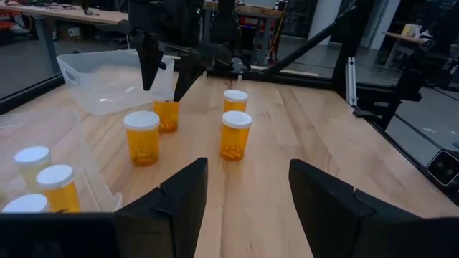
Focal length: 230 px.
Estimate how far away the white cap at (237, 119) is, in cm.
33.0
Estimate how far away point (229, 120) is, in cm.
32.9
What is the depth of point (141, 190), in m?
0.284
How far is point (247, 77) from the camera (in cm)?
71.5
